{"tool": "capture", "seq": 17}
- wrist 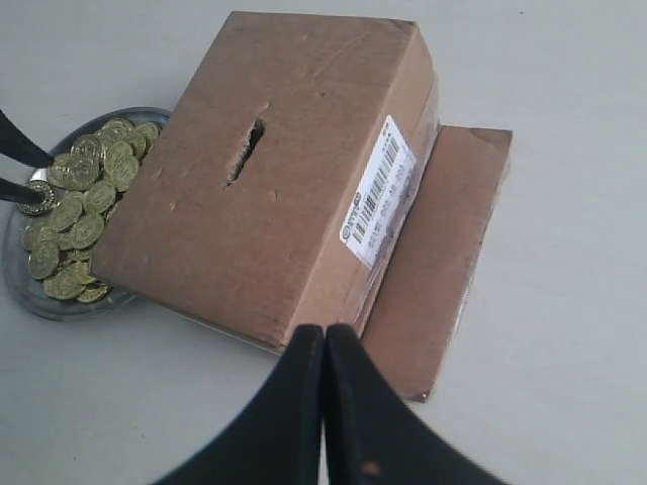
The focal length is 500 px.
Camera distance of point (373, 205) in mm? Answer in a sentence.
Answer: I'd say 272 mm.
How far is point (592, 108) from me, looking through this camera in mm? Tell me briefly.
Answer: 346 mm, roughly.
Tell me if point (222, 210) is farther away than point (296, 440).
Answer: Yep.
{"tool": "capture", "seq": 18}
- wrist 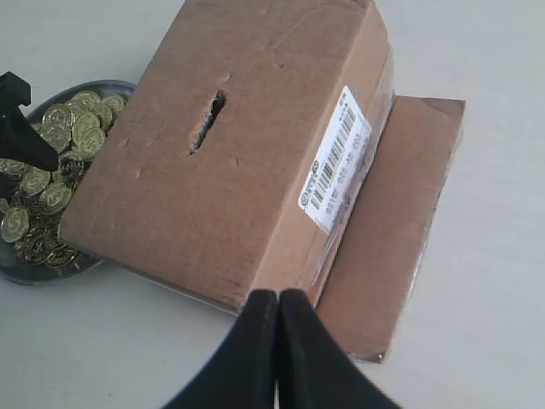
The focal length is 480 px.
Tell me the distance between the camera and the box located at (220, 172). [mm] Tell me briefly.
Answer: About 261 mm from the camera.
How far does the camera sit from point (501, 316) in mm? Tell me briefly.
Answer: 288 mm from the camera.
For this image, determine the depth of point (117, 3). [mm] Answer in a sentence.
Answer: I'd say 536 mm.
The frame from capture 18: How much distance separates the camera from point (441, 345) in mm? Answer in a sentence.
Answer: Point (441, 345) sits about 292 mm away.
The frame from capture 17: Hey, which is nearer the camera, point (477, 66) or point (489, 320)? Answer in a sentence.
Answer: That's point (489, 320).
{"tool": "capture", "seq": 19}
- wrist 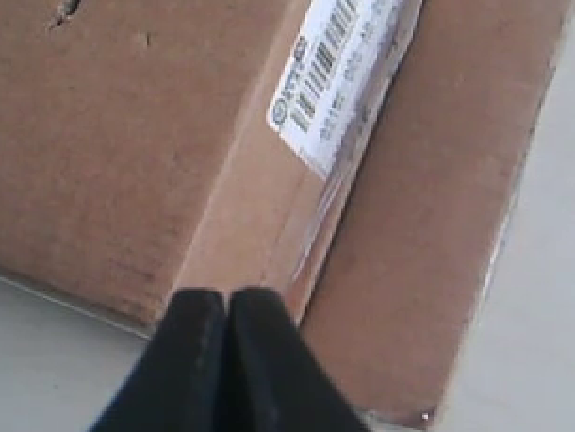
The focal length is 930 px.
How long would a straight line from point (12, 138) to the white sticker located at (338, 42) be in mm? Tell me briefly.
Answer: Around 98 mm.
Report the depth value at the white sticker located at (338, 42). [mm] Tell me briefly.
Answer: About 270 mm from the camera.
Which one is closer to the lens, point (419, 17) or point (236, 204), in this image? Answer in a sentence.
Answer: The closer one is point (236, 204).
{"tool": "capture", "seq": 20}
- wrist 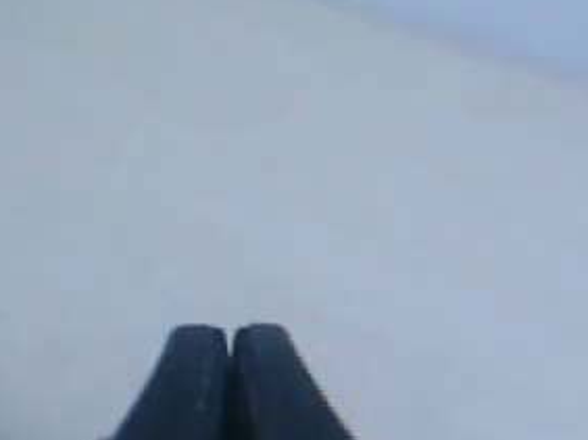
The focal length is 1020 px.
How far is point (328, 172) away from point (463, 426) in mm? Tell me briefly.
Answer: Approximately 159 mm.
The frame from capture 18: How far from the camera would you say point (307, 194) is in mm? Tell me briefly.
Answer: Close to 254 mm.
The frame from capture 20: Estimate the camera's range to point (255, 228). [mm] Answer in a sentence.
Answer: The depth is 567 mm.
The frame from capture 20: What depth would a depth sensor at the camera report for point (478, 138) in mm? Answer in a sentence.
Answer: The depth is 601 mm.
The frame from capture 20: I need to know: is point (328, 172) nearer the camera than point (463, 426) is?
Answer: Nope.
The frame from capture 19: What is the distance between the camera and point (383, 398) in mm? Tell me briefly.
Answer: Estimated at 313 mm.
